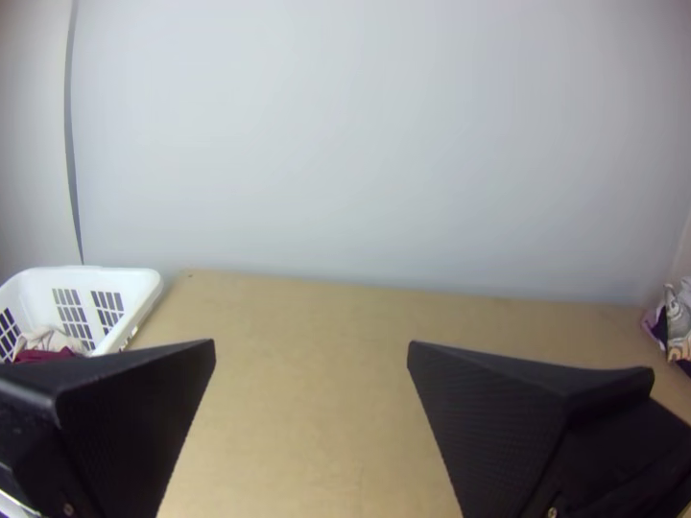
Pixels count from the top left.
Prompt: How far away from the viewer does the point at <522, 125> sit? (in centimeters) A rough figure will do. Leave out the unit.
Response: 57

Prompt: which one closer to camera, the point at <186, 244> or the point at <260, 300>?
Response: point at <260, 300>

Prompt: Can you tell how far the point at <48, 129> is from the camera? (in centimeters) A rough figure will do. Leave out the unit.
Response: 52

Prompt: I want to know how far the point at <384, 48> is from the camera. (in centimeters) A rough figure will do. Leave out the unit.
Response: 51

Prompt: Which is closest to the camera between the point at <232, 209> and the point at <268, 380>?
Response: point at <268, 380>

